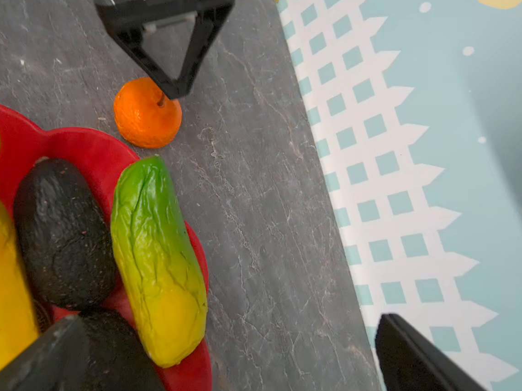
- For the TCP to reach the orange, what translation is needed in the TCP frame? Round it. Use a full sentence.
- The fingertips will meet the orange after a gripper-frame move of 0.07 m left, 0.00 m up and 0.20 m forward.
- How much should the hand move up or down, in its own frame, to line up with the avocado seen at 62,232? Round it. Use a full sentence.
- For the arm to point straight at the avocado seen at 62,232, its up/down shift in the gripper's frame is 0.03 m down.
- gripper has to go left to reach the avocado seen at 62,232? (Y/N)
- Y
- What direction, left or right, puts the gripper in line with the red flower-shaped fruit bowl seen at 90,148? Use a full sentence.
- Compared with the jaws, the red flower-shaped fruit bowl is off to the left.
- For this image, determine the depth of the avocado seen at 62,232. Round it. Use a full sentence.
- From the lens, the avocado seen at 62,232 is about 0.18 m away.
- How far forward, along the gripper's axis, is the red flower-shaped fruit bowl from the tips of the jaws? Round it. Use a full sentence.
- The forward distance from the fingertips along the gripper's pointing direction to the red flower-shaped fruit bowl is 0.14 m.
